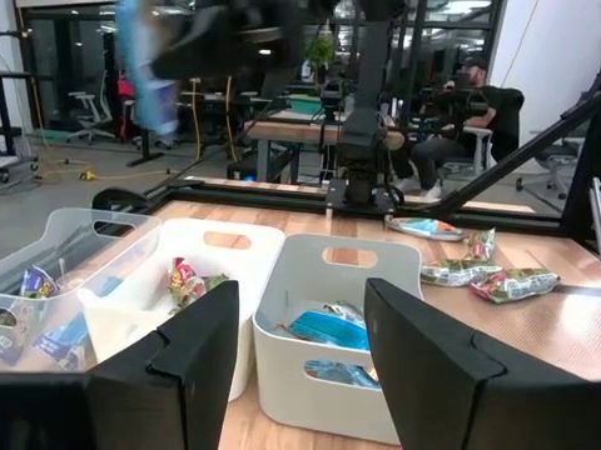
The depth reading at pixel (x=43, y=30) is 12.1 feet.
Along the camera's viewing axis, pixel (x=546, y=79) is 11.8 feet out.
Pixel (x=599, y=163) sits 2.2 feet from the camera.
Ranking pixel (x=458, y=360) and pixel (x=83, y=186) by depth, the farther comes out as pixel (x=83, y=186).
